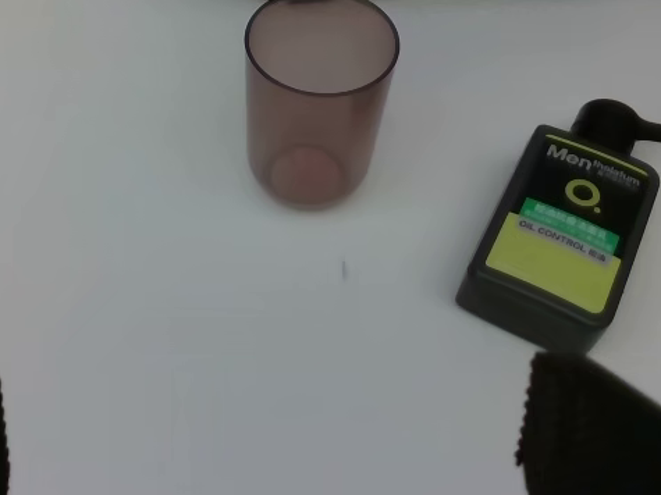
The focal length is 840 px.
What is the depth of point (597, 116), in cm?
45.7
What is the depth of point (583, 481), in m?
0.100
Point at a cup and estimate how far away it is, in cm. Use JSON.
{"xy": [320, 100], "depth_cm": 36.7}
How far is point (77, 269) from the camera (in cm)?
42.9
